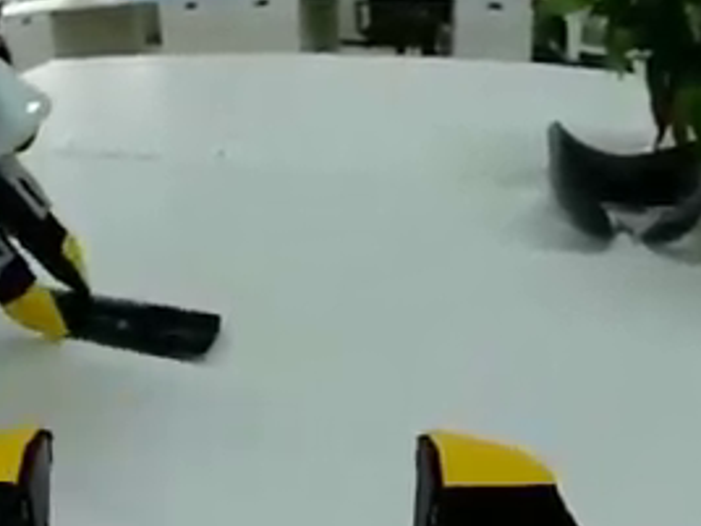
Query: Could you check if the spot at pixel (323,150) is closer to the camera than 30 centimetres?
A) Yes
B) No
Result: B
Query: Could you figure out which of the spot at pixel (346,286) and the spot at pixel (98,150) is farther away?
A) the spot at pixel (346,286)
B) the spot at pixel (98,150)
Result: B
Query: I want to know how far the spot at pixel (176,396) is from the camera.
A) 31.0 centimetres
B) 18.1 centimetres
Result: A
Query: I want to know how far the spot at pixel (71,90) is from the camera.
A) 89.0 centimetres
B) 160.3 centimetres
Result: A
Query: Estimate the camera's range to the spot at pixel (30,194).
A) 17.1 centimetres
B) 32.9 centimetres
Result: B
Query: Distance of the spot at pixel (498,323) from the lens?
A) 23.9 centimetres
B) 37.5 centimetres
Result: B
